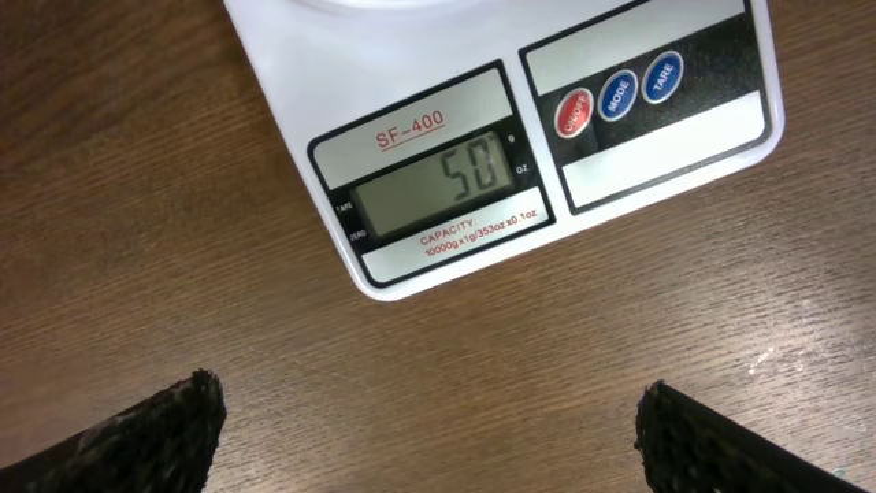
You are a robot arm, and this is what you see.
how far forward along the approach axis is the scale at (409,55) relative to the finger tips roughly 8 centimetres
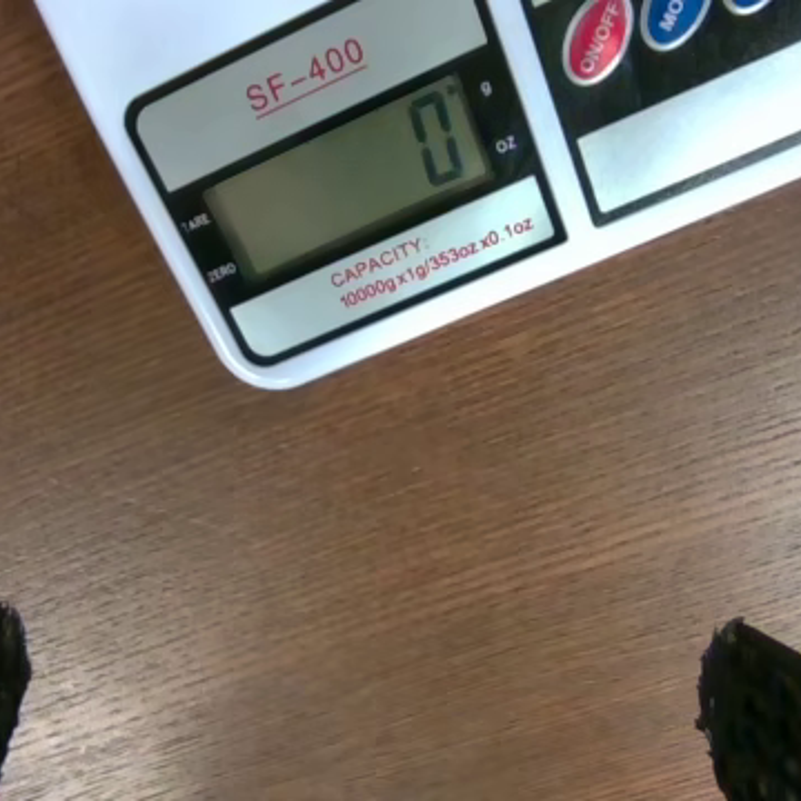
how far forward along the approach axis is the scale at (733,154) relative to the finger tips roughly 7 centimetres
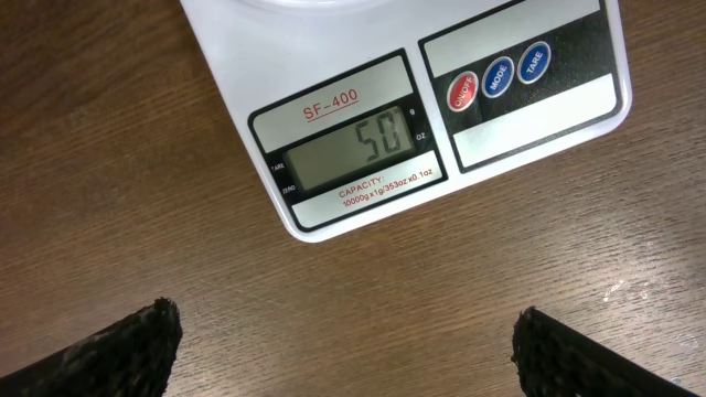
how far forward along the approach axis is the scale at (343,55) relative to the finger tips roughly 8 centimetres
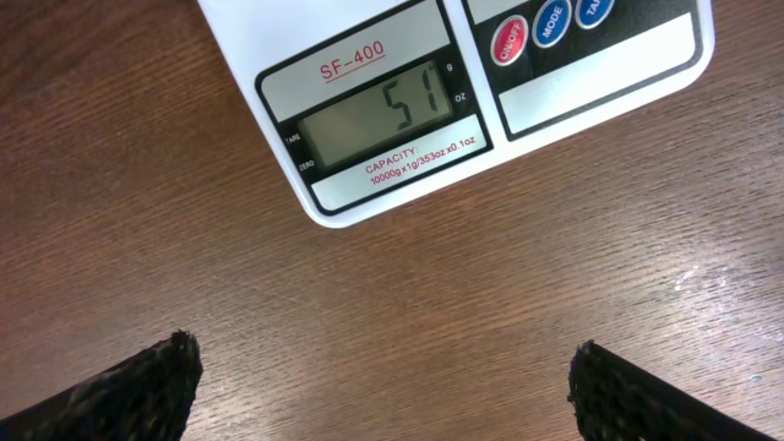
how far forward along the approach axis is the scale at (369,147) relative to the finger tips roughly 7 centimetres
